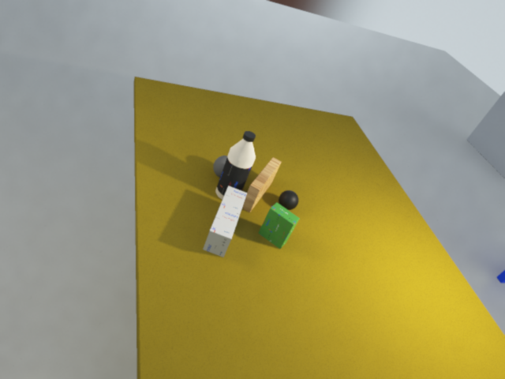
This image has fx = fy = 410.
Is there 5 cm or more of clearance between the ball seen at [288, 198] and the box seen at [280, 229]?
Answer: Yes
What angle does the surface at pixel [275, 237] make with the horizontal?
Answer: Approx. 90 degrees
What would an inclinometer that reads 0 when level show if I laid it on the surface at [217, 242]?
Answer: Approx. 90 degrees
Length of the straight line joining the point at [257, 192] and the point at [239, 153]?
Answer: Approx. 11 cm
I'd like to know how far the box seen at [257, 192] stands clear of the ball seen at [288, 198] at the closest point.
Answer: Approx. 4 cm
